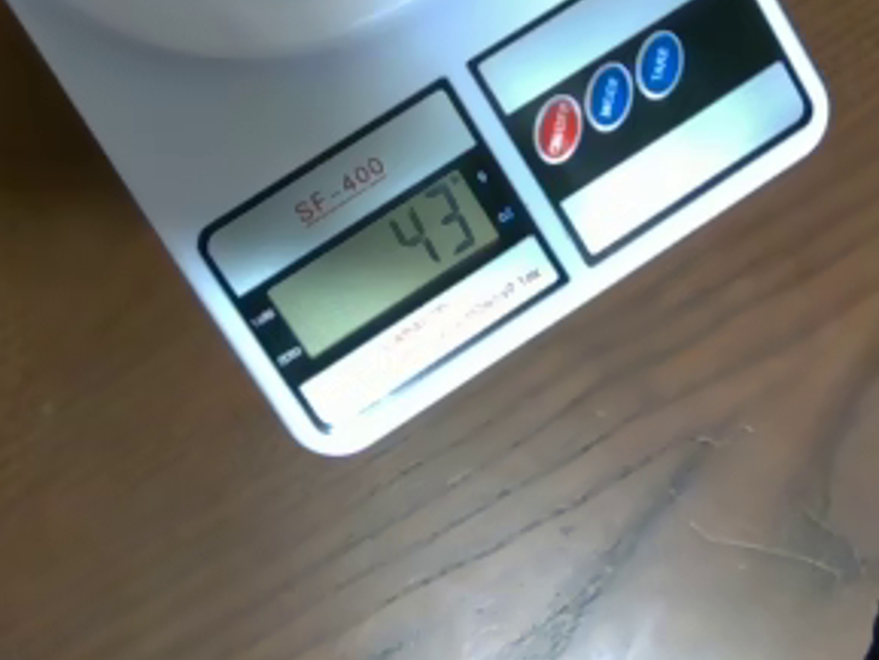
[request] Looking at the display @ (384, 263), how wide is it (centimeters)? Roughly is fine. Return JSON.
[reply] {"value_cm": 2}
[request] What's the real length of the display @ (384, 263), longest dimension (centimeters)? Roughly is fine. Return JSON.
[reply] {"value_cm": 5}
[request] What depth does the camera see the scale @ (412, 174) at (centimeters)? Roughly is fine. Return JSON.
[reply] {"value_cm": 22}
